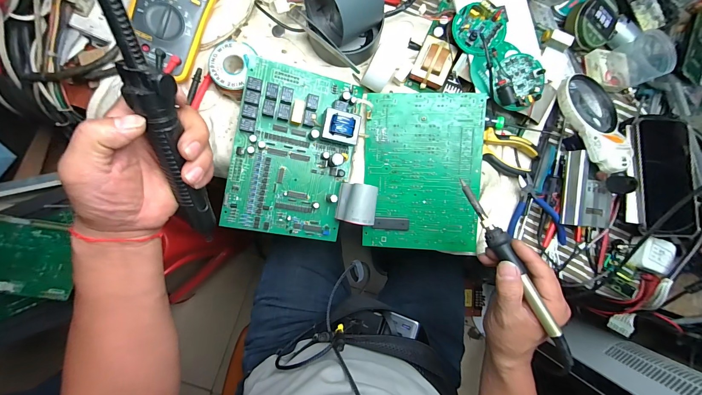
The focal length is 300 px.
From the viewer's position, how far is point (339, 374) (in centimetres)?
36.1

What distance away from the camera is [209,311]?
3.430ft

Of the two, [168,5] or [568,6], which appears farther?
[568,6]

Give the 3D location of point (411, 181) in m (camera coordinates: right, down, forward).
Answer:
(0.085, -0.022, 0.423)

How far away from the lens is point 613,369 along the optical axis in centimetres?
63.2

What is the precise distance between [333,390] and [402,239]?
0.207 meters

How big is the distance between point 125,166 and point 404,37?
39.6 centimetres

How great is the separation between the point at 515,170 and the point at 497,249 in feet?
0.518

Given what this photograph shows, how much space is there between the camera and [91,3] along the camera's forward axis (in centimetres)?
41.8

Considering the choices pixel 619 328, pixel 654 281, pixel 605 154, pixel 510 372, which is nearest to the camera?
pixel 510 372

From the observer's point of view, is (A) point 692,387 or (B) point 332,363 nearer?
(B) point 332,363

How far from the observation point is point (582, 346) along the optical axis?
69.5 centimetres

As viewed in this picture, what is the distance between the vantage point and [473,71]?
0.406 m

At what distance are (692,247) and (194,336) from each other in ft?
4.108

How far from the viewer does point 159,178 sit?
273mm

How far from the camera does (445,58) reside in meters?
0.409

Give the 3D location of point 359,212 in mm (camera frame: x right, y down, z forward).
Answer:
(11, 19, 379)

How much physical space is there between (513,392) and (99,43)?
2.365ft

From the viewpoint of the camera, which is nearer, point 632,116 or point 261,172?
point 261,172

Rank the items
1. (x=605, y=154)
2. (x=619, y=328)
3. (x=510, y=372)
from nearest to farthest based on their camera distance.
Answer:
(x=510, y=372)
(x=605, y=154)
(x=619, y=328)

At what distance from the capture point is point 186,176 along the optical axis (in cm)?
25.0

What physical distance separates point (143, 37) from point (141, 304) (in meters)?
0.331

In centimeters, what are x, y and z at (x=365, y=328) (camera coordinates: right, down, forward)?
(2.3, 20.5, 46.9)
